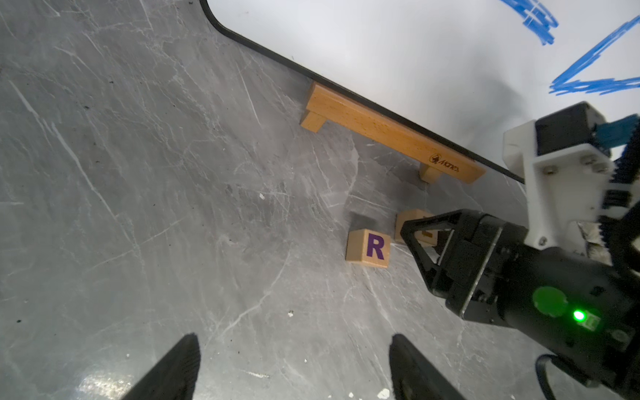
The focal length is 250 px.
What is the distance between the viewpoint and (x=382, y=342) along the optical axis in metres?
0.25

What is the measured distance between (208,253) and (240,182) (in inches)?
2.58

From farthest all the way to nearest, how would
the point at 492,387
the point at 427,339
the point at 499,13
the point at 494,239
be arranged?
the point at 492,387
the point at 427,339
the point at 499,13
the point at 494,239

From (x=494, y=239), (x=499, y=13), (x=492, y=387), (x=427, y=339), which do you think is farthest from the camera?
(x=492, y=387)

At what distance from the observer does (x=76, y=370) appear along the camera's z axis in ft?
0.50

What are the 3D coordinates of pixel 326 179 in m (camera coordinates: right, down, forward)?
(0.004, -0.020, 0.260)

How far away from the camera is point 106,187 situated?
0.592ft

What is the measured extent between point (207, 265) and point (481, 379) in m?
0.32

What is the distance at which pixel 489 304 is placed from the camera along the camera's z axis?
0.17 metres

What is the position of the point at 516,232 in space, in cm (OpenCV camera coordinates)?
(12.2, 2.0, 16.5)

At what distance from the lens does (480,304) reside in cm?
16.6

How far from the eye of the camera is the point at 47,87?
0.584ft

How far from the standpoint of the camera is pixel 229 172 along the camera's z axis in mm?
221

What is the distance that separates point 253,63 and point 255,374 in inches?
10.78

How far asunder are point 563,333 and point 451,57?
184 mm

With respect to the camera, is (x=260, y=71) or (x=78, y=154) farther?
(x=260, y=71)

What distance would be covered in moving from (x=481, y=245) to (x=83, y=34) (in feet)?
1.13

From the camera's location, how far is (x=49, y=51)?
7.23 inches

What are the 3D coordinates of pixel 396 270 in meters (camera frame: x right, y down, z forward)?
(0.081, 0.072, 0.272)

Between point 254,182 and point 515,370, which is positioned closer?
point 254,182

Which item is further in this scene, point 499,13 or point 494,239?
point 499,13

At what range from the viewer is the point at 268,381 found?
199 mm

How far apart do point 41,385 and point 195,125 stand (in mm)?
207
